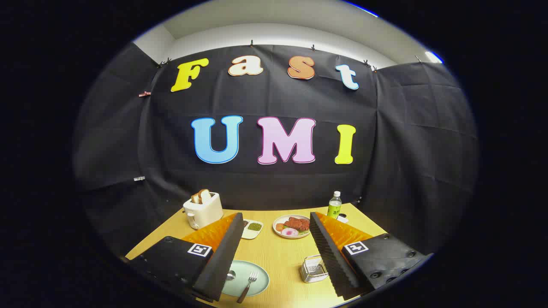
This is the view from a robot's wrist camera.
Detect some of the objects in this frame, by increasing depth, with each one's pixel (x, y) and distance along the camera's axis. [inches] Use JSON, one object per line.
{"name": "white toaster", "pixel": [199, 216], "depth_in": 20.3}
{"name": "white plate", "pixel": [247, 234], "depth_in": 21.6}
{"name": "green plastic bottle", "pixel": [335, 203], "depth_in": 23.3}
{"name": "bread slice", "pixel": [204, 195], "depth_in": 24.1}
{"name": "blue letter U", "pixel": [201, 126], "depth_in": 29.9}
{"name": "pink letter M", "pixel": [274, 134], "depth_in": 32.6}

